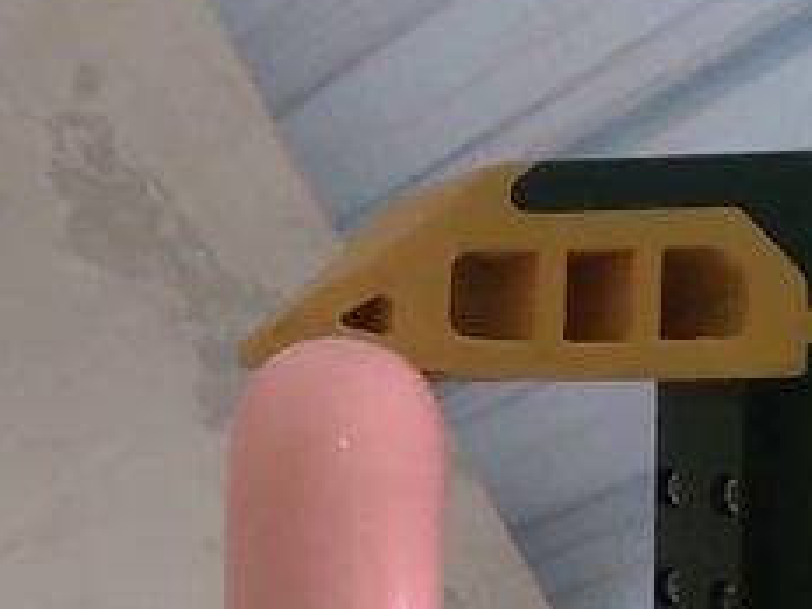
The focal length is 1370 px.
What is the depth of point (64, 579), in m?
0.440
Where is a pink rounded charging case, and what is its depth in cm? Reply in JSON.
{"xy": [341, 425], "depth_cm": 12.5}
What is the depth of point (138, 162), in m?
0.592
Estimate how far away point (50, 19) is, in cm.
58.1
